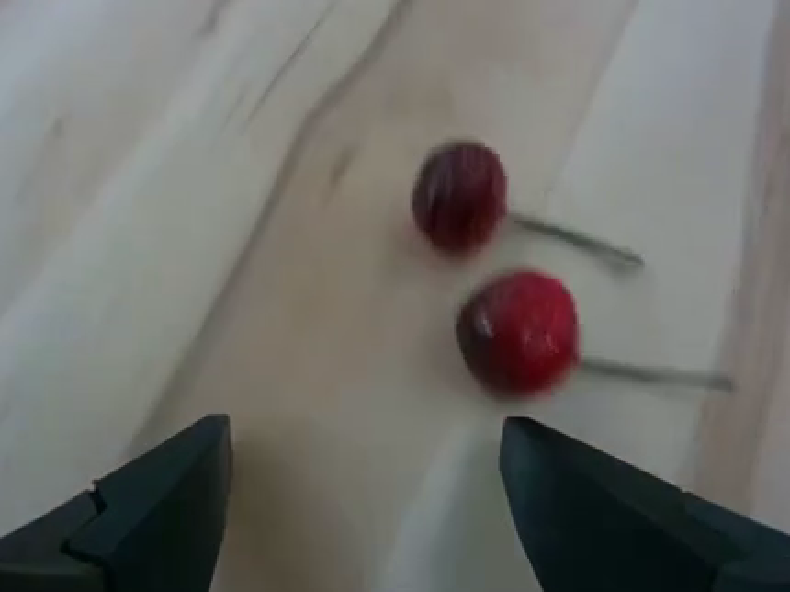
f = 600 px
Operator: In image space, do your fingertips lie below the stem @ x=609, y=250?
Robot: Yes
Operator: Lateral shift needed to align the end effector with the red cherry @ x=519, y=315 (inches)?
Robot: Right: 1.0 in
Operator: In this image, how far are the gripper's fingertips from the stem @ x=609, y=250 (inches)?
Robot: 2.7 in
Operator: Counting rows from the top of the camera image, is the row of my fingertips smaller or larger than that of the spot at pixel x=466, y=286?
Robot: Larger
